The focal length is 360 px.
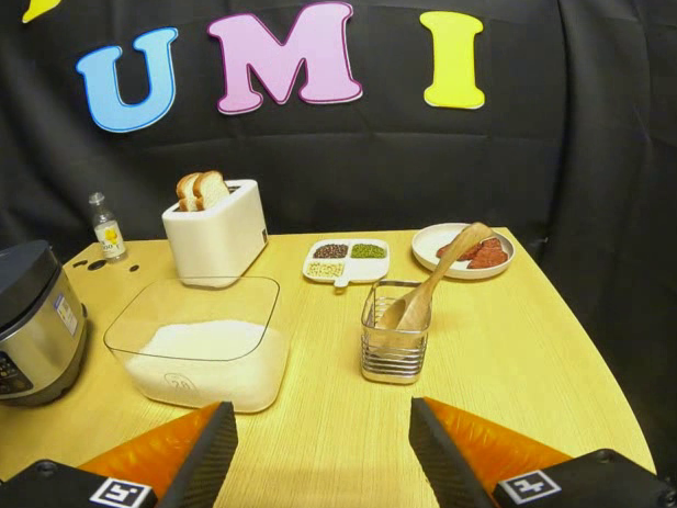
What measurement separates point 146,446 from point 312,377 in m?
0.338

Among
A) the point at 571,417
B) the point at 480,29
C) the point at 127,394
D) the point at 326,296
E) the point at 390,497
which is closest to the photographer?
the point at 390,497

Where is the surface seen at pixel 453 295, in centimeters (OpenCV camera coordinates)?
(19.1, 7.8, 55.6)

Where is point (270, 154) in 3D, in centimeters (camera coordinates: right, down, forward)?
(-16.4, -27.7, 81.6)

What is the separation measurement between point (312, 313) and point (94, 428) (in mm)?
379

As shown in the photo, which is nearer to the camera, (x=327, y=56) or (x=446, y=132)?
(x=327, y=56)

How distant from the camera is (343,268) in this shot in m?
0.642

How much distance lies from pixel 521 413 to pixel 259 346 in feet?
1.007

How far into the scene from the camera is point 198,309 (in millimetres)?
475

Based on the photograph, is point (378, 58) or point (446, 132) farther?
point (446, 132)

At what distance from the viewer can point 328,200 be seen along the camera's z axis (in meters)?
0.882

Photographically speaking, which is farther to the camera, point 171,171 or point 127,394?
point 171,171

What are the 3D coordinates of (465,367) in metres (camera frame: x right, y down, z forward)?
(0.164, 0.163, 0.407)

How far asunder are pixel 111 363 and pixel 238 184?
1.537 feet

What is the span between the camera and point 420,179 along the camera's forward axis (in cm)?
86.7

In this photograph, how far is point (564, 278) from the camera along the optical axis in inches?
36.27

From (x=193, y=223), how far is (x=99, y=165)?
1.716 feet

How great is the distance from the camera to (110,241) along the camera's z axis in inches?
27.97

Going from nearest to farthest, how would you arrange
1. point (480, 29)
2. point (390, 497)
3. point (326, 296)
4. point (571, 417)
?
point (390, 497), point (571, 417), point (326, 296), point (480, 29)

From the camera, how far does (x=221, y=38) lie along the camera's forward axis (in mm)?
653

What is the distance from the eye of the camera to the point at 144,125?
745 mm

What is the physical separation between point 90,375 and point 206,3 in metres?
0.924

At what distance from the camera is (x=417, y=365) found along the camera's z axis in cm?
38.3
